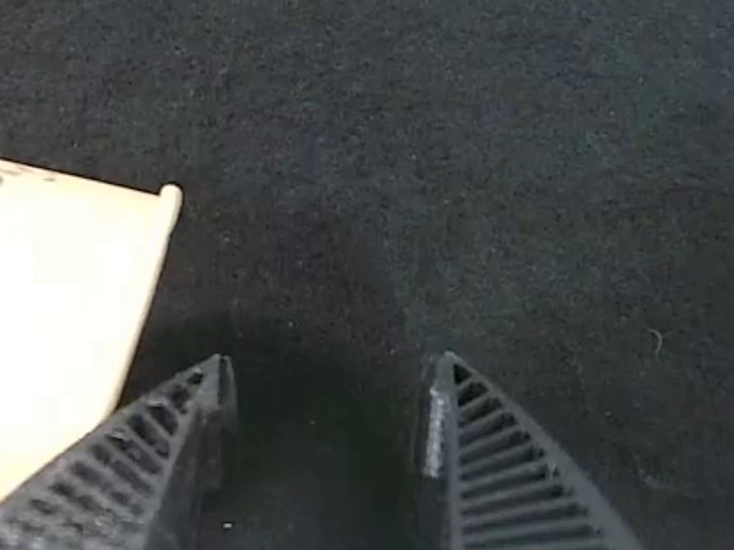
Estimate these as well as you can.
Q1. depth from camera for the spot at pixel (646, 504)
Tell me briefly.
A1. About 0.168 m from the camera.

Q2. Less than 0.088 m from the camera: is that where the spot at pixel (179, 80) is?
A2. No.

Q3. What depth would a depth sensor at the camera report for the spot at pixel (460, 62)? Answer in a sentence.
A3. That's 0.199 m.

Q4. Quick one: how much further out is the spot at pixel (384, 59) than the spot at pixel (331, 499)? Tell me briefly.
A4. Around 0.033 m, I think.

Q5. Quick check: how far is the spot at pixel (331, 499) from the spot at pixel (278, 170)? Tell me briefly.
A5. Roughly 0.075 m in a straight line.

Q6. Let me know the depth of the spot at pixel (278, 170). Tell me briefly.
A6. 0.187 m.

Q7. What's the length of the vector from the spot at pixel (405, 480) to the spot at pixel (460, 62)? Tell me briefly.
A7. About 0.100 m apart.

